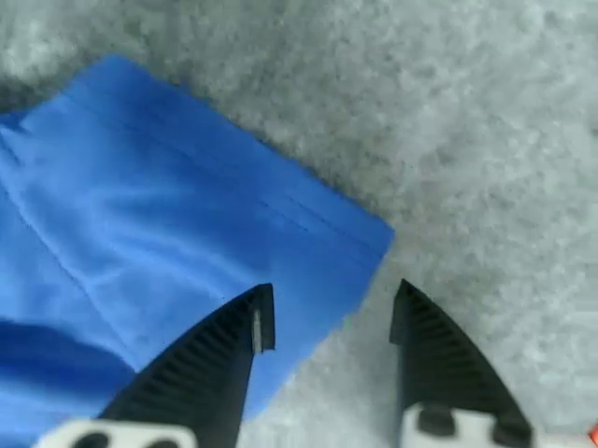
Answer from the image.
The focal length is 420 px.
(1) Checking: how far is the blue shirt @ 169,243 from my camera right now? Roughly is fine. Write numbers in words.
Solution: Fifteen centimetres.
(2) What distance separates point 432,102 from the camera? Roughly is fine. Write numbers in words.
Solution: Fourteen centimetres.
(3) ok so point 511,406 and point 360,114, which one is further away from the camera in this shot
Solution: Point 360,114.
(4) depth of point 310,385
Roughly is fine. Write numbers in words.
Solution: Eighteen centimetres.
(5) I'd like the distance from the camera to point 245,149. Roughly is fine. Write numbers in words.
Solution: Fourteen centimetres.
